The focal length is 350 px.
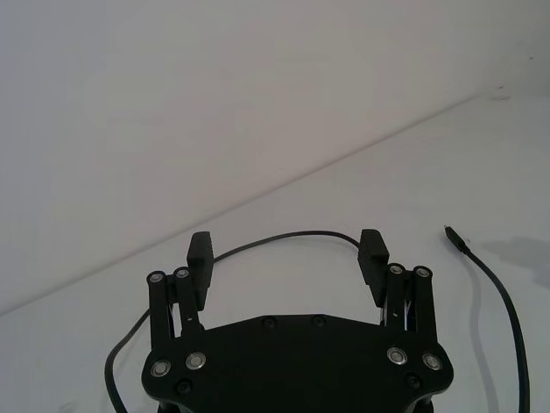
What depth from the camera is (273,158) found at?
52.4 centimetres

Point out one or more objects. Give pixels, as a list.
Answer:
- cable (292, 233)

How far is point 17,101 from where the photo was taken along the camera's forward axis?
1.111 feet

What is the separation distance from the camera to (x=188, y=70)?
41.6cm

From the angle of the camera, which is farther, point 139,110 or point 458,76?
point 458,76

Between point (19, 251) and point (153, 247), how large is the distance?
14.9 cm

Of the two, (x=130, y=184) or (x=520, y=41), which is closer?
(x=130, y=184)

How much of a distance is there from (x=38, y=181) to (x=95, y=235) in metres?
0.089

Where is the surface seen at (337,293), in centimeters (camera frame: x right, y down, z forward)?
(5.6, 7.8, 30.9)

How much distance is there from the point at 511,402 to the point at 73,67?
467 mm

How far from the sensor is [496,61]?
705mm

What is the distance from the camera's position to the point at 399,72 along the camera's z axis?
59.7 centimetres

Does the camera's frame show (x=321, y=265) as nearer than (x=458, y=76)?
Yes

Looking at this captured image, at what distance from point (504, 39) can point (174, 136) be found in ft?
2.236

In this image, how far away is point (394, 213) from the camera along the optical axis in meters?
0.399

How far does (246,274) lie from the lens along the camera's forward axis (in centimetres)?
35.5

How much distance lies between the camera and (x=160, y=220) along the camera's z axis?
1.514ft

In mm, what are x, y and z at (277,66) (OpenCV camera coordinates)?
(3, -193, 475)
